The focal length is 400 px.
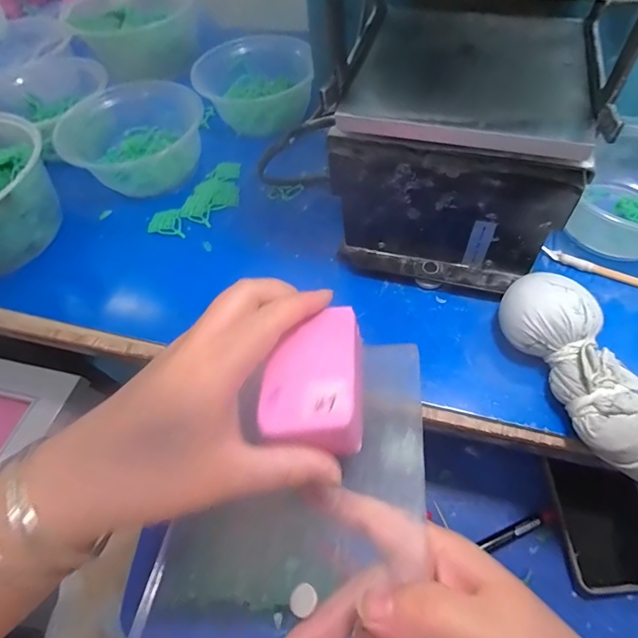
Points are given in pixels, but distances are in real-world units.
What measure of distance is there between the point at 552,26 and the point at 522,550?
40.2cm

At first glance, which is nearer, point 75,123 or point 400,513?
point 400,513

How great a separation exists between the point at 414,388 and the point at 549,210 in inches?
5.50

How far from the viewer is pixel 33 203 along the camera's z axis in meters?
0.37

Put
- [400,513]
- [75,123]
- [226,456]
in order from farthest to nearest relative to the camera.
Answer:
[75,123]
[400,513]
[226,456]

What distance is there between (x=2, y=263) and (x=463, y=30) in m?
0.42

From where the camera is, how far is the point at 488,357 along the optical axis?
0.947 feet

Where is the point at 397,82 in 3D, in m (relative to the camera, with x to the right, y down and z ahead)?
(0.048, -0.143, 0.229)

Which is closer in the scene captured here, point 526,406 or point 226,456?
point 226,456

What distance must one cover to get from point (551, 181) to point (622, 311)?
14.2 cm

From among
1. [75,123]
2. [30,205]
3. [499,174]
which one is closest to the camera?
[499,174]

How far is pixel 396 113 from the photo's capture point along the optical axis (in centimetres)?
21.2

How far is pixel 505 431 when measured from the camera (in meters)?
0.27

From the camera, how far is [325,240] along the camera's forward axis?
363mm

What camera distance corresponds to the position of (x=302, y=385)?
200mm

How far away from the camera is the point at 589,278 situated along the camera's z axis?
0.31m

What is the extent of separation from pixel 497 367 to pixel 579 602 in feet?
0.68

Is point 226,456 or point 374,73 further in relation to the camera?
point 374,73

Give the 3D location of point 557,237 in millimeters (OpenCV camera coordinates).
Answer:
(211, -72, 332)

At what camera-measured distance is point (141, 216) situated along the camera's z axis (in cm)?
40.7

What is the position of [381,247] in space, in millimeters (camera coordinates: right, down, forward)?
(53, -60, 324)

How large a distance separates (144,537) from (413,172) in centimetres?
29.0

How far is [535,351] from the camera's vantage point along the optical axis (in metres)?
0.26
